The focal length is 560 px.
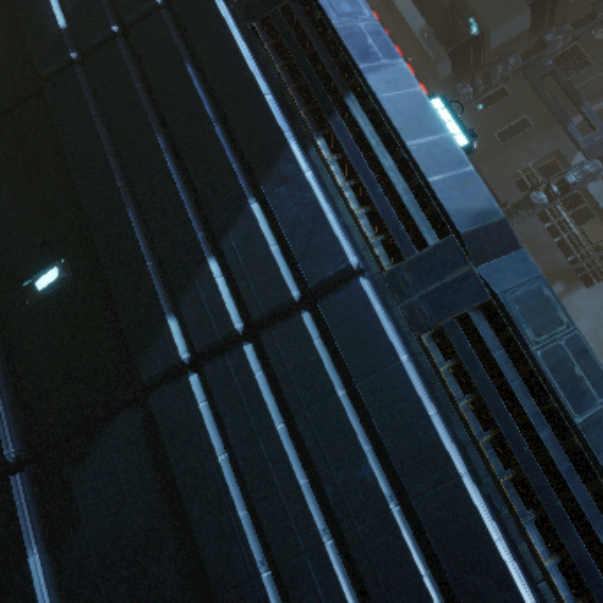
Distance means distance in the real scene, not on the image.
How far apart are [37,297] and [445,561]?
7246mm

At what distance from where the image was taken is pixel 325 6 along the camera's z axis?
8955mm

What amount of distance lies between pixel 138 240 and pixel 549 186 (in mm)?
13480

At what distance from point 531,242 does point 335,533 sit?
14.3 m

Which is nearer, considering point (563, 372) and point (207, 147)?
point (563, 372)

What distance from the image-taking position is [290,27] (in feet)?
30.4

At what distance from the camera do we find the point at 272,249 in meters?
8.20

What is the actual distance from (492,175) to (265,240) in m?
14.0

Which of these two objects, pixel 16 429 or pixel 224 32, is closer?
pixel 224 32

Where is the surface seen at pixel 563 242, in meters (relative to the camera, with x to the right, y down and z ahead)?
(9.33, -2.17, 19.50)

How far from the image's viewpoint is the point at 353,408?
769 centimetres

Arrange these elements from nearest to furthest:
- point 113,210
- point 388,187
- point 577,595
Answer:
point 577,595 → point 388,187 → point 113,210

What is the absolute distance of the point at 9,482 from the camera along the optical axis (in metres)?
9.16

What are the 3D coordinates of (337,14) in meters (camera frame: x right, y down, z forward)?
(0.62, -4.91, 8.95)

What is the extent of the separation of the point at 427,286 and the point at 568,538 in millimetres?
3395

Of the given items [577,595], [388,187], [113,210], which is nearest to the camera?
[577,595]

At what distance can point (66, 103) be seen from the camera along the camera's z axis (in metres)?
9.75

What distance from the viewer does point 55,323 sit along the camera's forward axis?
9.51 meters

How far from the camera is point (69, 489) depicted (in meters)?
9.07

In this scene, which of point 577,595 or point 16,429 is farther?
point 16,429

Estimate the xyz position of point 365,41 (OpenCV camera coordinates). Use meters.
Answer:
(1.09, -4.40, 8.88)

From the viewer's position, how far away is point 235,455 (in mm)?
8067

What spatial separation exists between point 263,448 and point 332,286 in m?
2.33
